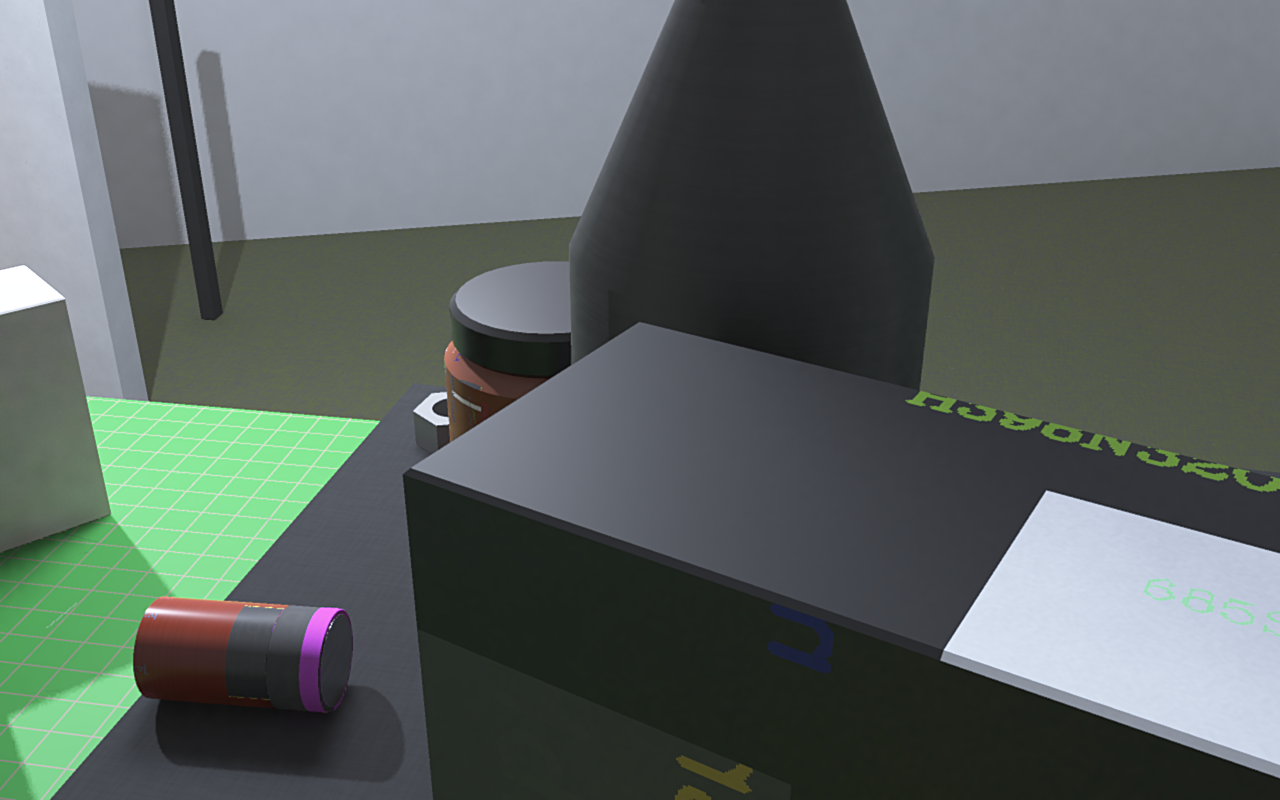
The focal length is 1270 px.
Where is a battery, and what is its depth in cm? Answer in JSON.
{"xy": [243, 654], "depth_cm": 39.7}
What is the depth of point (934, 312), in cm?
308.8
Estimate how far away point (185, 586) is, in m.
0.477
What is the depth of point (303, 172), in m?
3.500
